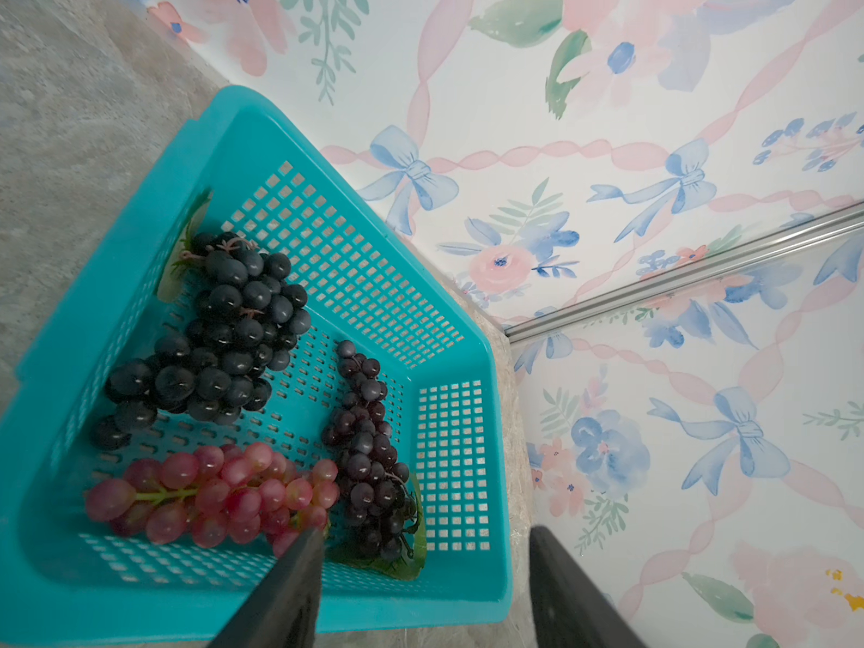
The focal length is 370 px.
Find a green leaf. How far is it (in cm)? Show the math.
Location: (520, 23)
Edge pixels: (468, 23), (559, 23)
Apparent size = 559 - 468 = 91 px
True size ≈ 9.0 cm
Distance = focal length · true size / apparent size = 370 · 9.0 / 91 = 36.6 cm
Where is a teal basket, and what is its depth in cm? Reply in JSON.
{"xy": [44, 580], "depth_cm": 10.1}
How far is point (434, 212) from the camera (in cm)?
55.4
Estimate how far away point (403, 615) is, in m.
0.203
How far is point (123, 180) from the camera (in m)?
0.249
